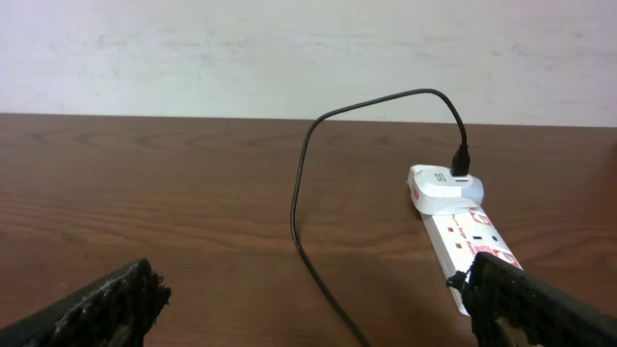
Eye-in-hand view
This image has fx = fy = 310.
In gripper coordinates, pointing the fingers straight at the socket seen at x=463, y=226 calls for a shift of 16 cm to the right and 11 cm down.
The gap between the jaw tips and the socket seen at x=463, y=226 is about 27 cm.
